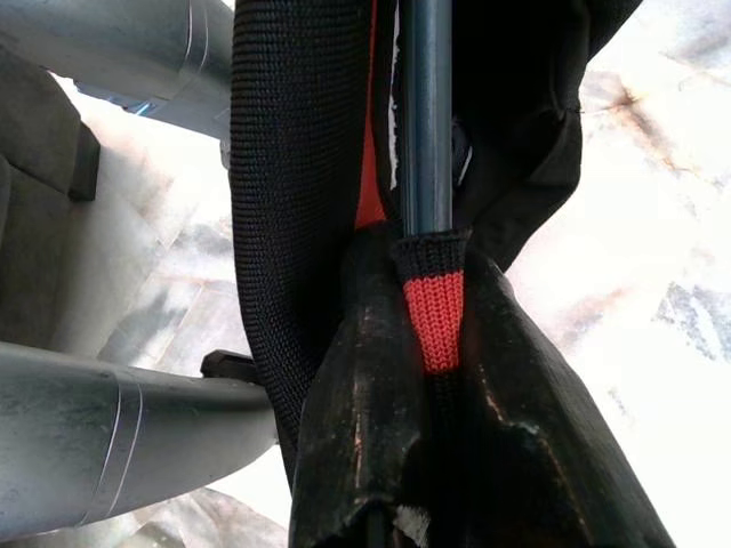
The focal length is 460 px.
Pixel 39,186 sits 75.5 cm from the camera.
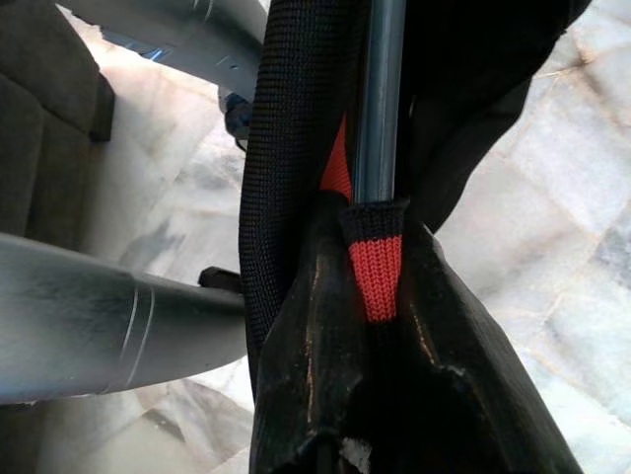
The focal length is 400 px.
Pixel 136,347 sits 24.4 cm from the camera.
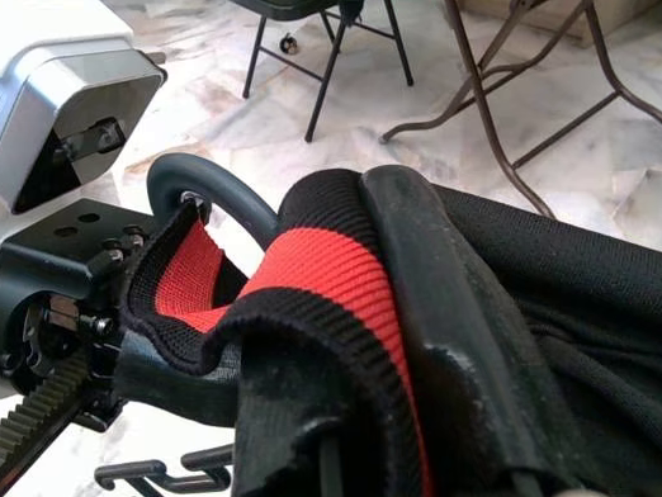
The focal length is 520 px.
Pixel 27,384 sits 14.9 cm from the camera.
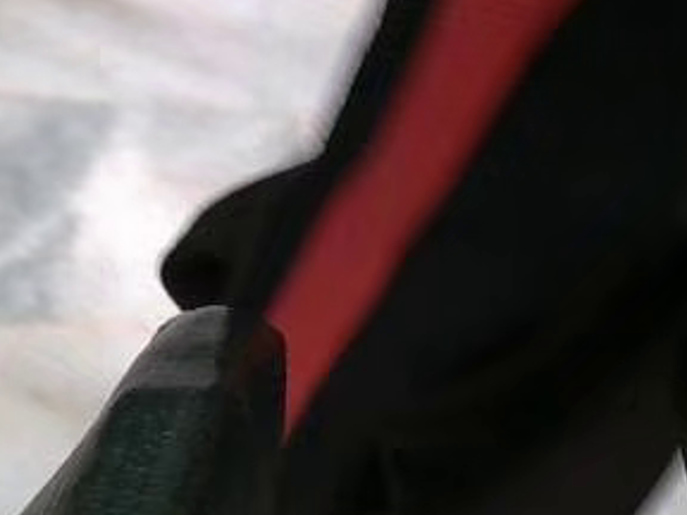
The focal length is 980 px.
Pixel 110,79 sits 88.7 cm from the camera.
